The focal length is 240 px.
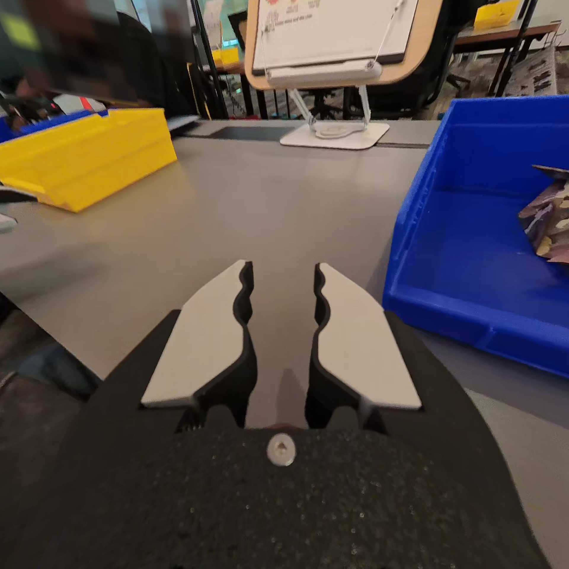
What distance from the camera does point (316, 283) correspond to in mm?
126

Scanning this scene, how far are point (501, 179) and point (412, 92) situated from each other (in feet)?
5.11

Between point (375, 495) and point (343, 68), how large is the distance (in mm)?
537

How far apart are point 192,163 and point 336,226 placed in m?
0.44

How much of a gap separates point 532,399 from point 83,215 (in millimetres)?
642

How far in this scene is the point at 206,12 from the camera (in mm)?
2683

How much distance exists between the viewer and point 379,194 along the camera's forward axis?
1.189 ft

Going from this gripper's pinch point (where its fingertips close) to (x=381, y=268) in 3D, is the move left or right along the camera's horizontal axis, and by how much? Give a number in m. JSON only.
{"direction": "right", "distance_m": 0.105}

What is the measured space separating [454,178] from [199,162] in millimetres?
514

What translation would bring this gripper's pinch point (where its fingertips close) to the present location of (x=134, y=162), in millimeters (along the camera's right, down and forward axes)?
(-320, -249, 367)

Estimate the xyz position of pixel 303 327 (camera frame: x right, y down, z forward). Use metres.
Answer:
(0.017, 0.039, 0.220)

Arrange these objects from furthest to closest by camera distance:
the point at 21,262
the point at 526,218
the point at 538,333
the point at 21,262 > the point at 526,218 > the point at 538,333

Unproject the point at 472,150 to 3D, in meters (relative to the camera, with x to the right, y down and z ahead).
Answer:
(0.243, -0.173, 0.308)

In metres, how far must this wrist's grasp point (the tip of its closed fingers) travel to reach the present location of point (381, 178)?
0.34

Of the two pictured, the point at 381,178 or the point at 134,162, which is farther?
the point at 134,162

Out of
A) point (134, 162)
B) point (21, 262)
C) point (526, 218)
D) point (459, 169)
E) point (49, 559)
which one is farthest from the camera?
point (134, 162)

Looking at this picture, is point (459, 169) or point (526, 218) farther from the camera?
point (459, 169)

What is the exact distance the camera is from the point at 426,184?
0.713 feet

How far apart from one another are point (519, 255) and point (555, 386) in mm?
138

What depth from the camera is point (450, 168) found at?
33.1cm

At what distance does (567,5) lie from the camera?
3079mm

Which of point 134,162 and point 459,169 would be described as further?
point 134,162

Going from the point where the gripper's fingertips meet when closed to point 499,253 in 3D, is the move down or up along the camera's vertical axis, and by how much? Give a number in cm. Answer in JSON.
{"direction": "up", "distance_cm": 2.1}

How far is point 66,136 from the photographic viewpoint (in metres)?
0.56

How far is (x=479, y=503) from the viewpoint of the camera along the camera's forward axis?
46 mm

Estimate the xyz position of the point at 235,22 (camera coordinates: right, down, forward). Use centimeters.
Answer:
(-47.0, -249.0, 227.3)

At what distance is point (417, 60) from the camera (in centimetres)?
36.7
